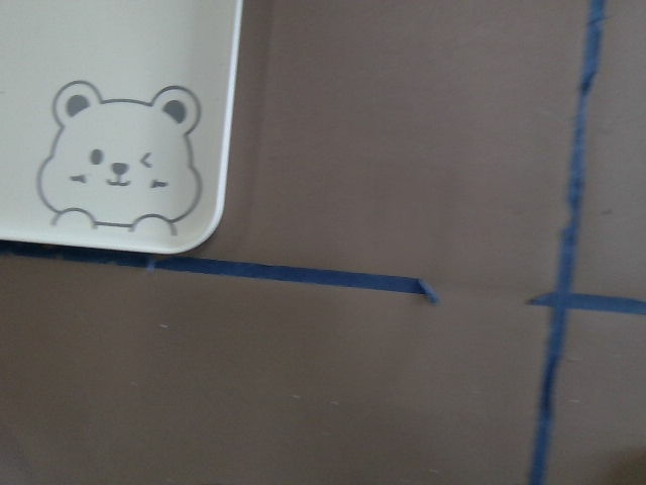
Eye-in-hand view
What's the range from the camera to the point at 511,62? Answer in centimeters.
30.0cm.
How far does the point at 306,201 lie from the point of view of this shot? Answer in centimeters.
30.6cm.
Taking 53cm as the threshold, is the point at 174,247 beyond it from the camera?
No.
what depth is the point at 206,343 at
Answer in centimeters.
30.9cm.
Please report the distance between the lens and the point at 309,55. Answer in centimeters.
30.8cm.
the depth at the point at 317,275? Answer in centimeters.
30.5cm.
